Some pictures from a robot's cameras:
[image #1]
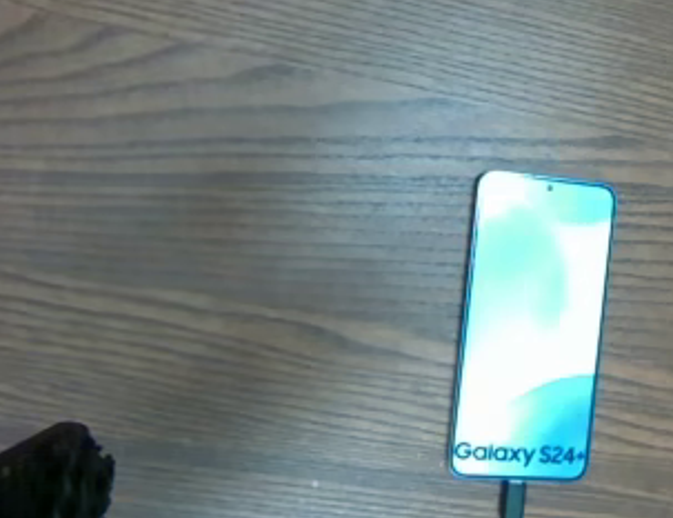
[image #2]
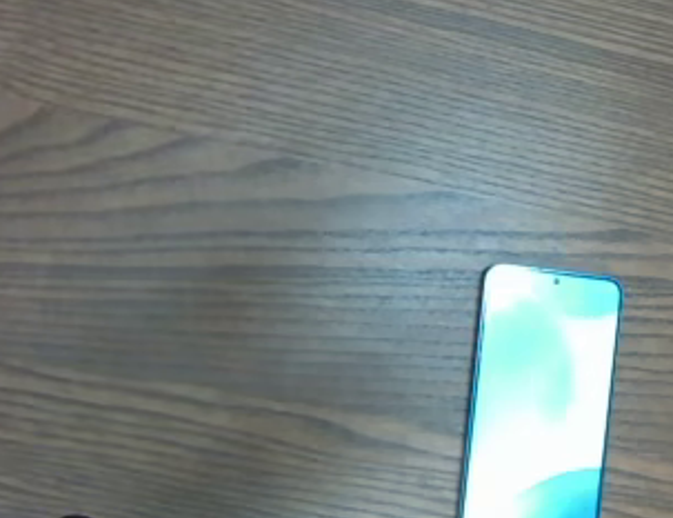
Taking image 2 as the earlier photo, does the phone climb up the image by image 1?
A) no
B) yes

B

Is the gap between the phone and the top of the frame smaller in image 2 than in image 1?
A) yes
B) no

B

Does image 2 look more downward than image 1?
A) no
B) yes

A

